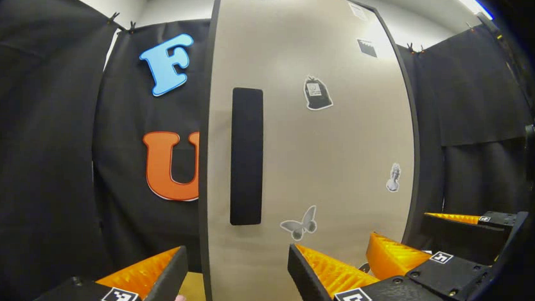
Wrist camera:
Question: Give me the range from the camera to the black vertical handle at (x=247, y=97). Report lengths in cm. Roughly is fine.
Answer: 26 cm

Question: The black vertical handle at (x=247, y=97): how wide? Report lengths in cm. Roughly is fine.
Answer: 4 cm

